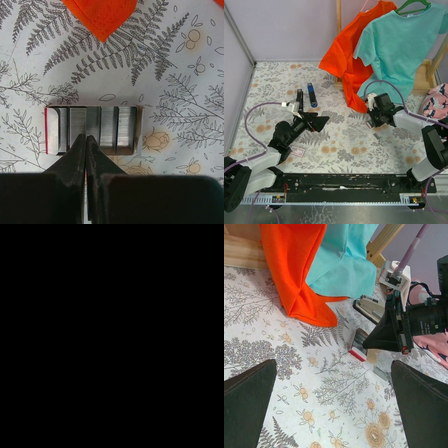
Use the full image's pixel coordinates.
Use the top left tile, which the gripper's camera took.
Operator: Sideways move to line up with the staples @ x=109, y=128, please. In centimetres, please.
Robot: right 1.7
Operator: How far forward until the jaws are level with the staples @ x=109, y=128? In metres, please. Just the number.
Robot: 0.008
